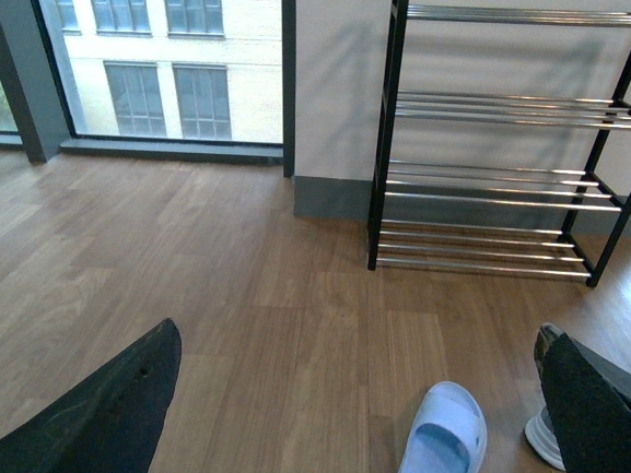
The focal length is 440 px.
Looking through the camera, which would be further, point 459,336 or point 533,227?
point 533,227

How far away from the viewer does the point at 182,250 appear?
1.025 meters

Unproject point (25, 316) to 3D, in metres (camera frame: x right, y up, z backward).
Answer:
(-0.555, -0.153, -0.825)

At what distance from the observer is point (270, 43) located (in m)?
1.609

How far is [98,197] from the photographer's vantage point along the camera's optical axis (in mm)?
1286

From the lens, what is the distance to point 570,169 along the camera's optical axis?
106.9 centimetres

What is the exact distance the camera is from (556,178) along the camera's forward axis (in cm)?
108.3

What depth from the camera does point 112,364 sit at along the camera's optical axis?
8.2 centimetres

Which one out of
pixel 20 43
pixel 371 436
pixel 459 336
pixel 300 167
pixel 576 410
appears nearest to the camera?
pixel 576 410

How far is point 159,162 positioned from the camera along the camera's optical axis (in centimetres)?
155.8

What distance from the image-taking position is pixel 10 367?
28.25 inches

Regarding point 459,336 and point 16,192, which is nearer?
point 459,336

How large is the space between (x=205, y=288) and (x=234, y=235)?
0.732ft

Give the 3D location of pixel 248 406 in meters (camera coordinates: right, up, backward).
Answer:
(-0.102, -0.260, -0.659)

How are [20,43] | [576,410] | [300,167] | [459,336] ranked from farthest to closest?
[20,43] > [300,167] > [459,336] > [576,410]

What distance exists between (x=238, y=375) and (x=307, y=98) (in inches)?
25.04

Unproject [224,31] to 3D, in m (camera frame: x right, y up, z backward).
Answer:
(-0.334, 0.756, -1.608)

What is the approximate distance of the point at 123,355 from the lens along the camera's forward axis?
0.276 ft

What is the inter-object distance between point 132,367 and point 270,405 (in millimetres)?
630

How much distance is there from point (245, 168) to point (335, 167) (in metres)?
0.485

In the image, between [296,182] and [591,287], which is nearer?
[591,287]

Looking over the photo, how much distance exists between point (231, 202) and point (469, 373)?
0.803 m

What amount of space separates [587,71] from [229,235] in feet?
2.865
